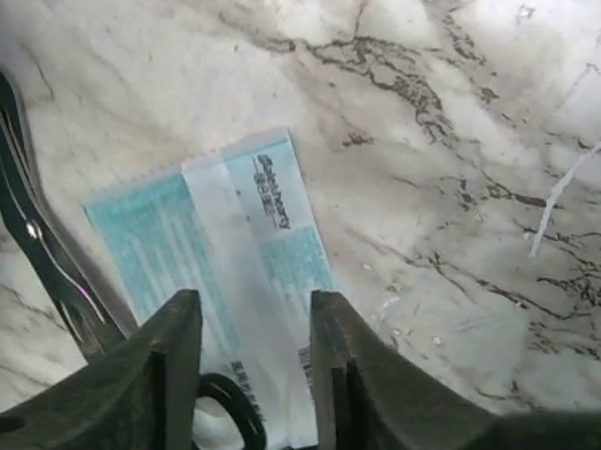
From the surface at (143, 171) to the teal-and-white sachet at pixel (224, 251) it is 3.2 cm.
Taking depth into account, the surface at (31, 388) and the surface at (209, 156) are 9.5 cm apart.
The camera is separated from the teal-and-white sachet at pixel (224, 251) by 18.1 cm.
